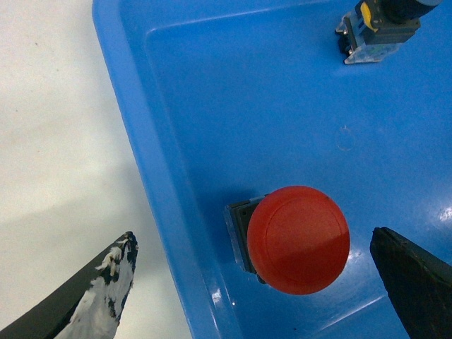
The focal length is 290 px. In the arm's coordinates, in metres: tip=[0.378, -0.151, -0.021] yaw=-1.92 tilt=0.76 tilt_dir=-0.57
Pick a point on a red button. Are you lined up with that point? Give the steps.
Red button: at (298, 239)
Where the gripper would land if it went straight down: (257, 243)
Gap right in the picture ≈ 0.014 m
Gap up in the picture ≈ 0.001 m
Picture right, in the arm's axes = (cos(yaw), sin(yaw)) = (cos(-1.92), sin(-1.92)) = (-0.342, -0.940)
Picture up, in the arm's axes = (-sin(yaw), cos(yaw)) = (0.940, -0.342)
Move = gap right × picture right + gap up × picture up = 0.014 × (-0.342, -0.940) + 0.001 × (0.940, -0.342) = (-0.004, -0.014) m
New position = tip + move = (0.378, -0.151) + (-0.004, -0.014) = (0.374, -0.165) m
Length of the move = √((-0.004)² + (-0.014)²) = 0.015 m
Lined up (within 0.02 m)? 0.015 < 0.02, so yes
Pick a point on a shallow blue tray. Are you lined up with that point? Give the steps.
Shallow blue tray: at (126, 106)
Where the gripper would land if it went straight down: (257, 243)
Gap right in the picture ≈ -0.053 m
Gap up in the picture ≈ 0.067 m
Picture right, in the arm's axes = (cos(yaw), sin(yaw)) = (cos(-1.92), sin(-1.92)) = (-0.342, -0.940)
Picture up, in the arm's axes = (-sin(yaw), cos(yaw)) = (0.940, -0.342)
Move = gap right × picture right + gap up × picture up = -0.053 × (-0.342, -0.940) + 0.067 × (0.940, -0.342) = (0.081, 0.027) m
New position = tip + move = (0.378, -0.151) + (0.081, 0.027) = (0.459, -0.124) m
Length of the move = √(0.081² + 0.027²) = 0.085 m
Lined up (within 0.02 m)? 0.085 ≥ 0.02, so no
